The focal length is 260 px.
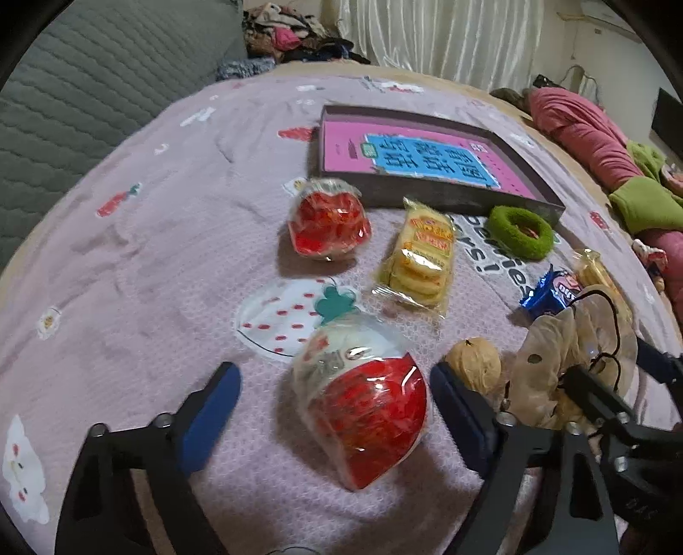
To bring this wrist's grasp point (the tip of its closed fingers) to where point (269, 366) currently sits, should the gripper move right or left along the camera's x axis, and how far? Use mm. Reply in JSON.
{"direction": "left", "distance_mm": 36}

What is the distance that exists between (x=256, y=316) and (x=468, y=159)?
0.358 m

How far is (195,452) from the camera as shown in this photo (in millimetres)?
62

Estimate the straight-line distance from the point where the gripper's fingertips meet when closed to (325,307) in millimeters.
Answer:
37

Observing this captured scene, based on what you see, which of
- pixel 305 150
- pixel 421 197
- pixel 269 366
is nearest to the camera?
pixel 269 366

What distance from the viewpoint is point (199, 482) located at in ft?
0.289

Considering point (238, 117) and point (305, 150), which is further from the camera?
point (238, 117)

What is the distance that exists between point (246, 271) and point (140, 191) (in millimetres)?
191

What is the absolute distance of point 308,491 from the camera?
9.3 centimetres

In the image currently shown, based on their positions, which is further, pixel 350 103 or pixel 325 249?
pixel 350 103

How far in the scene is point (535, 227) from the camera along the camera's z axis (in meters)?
0.214

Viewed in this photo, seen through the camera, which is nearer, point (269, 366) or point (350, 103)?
point (269, 366)

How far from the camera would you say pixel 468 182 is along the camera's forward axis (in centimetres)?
27.4

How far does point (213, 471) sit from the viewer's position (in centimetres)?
9.3

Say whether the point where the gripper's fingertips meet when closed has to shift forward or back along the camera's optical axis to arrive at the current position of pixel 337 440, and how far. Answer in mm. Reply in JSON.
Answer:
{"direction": "back", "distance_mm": 47}

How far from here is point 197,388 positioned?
119 mm

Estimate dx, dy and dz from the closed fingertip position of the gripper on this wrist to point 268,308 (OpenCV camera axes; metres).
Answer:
(-0.040, -0.026, 0.022)

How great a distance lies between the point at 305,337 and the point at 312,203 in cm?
8.1

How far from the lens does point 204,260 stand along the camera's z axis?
0.564 ft

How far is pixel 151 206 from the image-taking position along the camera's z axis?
20.7cm

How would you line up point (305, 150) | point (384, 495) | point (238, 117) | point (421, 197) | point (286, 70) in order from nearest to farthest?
point (384, 495) < point (421, 197) < point (305, 150) < point (238, 117) < point (286, 70)

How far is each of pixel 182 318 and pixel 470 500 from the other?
0.627 ft

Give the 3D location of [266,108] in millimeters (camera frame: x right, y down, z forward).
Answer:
(-131, -338, 387)

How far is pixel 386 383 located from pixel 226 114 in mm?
513

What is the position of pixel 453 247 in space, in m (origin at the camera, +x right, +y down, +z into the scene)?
(0.082, -0.031, 0.172)

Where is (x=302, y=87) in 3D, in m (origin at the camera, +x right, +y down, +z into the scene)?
(-0.083, -0.494, 0.493)

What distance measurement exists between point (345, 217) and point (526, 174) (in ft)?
1.116
